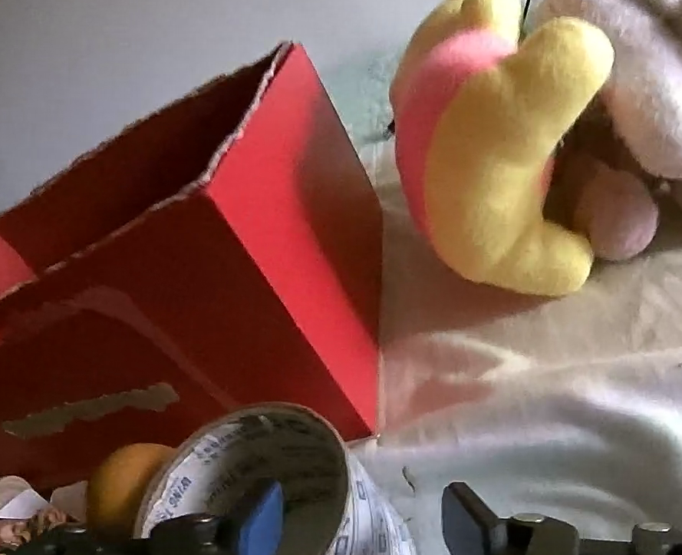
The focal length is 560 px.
Input: farther from camera: point (81, 117) or the white plush at (669, 76)? Answer in JSON.
Output: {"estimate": "point (81, 117)"}
Input: please estimate depth for the red cardboard box at (178, 283)
Report lengths in millimeters. Answer in JSON.
Output: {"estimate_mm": 191}
Input: Tell me how far into the scene point (592, 381) sits, measured from the camera. Report lengths in millimeters. Answer in JSON.
Output: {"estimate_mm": 192}
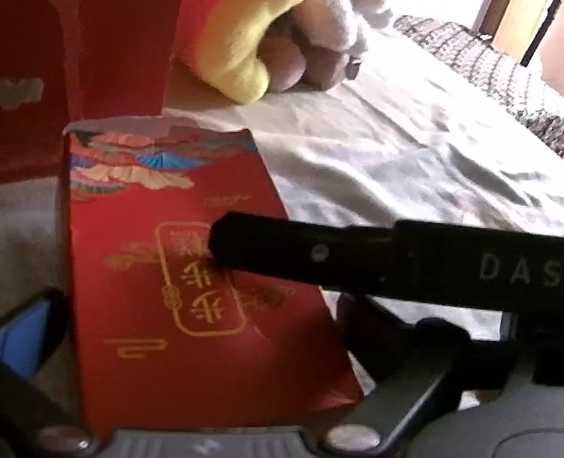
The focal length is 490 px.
Input: farther from camera: point (65, 74) or point (213, 309)? Answer in JSON.
Output: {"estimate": "point (65, 74)"}
Input: please estimate depth for point (29, 63)
Report lengths in millimeters. Answer in JSON.
Output: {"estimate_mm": 185}
Input: Tell me how far into the scene point (541, 153) sits, measured from the camera. Report lengths in millimeters. Answer in JSON.
Output: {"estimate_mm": 433}
